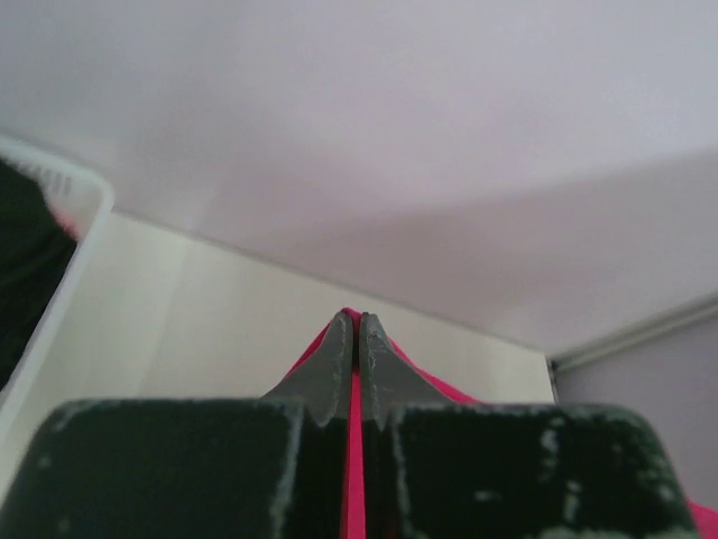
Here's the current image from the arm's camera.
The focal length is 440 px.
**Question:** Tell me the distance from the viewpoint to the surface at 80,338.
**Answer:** 51 centimeters

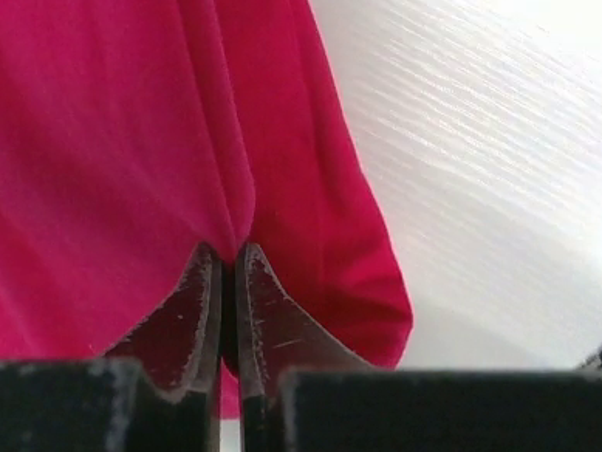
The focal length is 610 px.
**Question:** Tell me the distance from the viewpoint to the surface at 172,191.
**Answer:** 17 centimeters

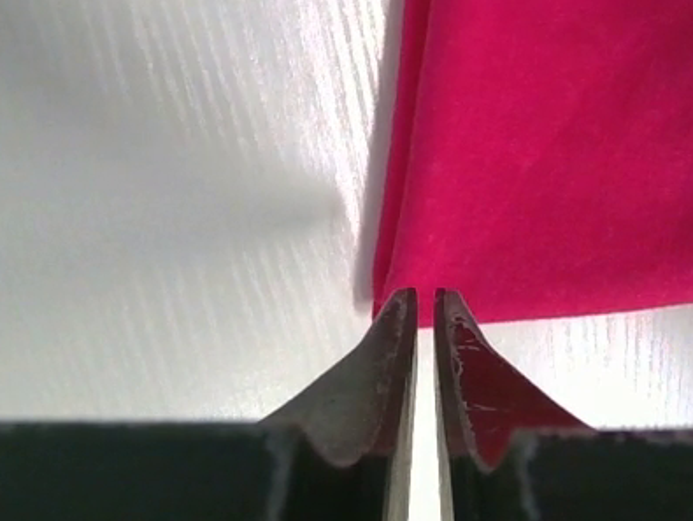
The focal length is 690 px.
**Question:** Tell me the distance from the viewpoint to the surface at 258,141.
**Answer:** 15 centimeters

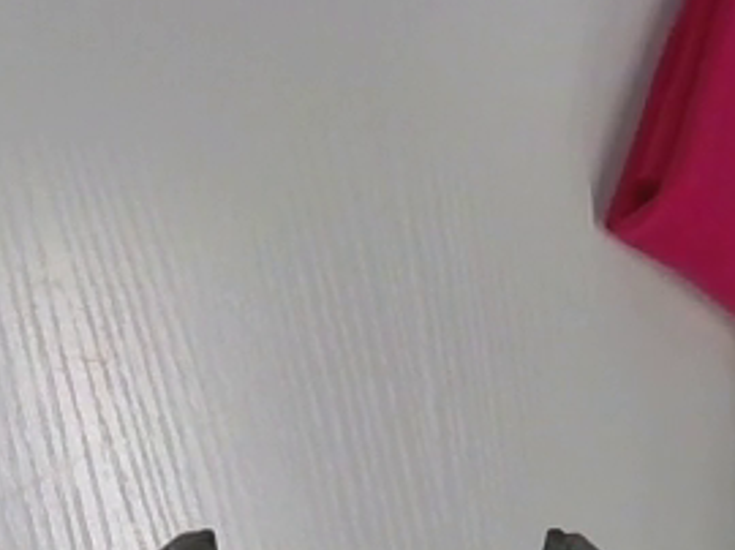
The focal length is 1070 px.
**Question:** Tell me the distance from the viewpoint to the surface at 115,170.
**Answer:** 28 centimeters

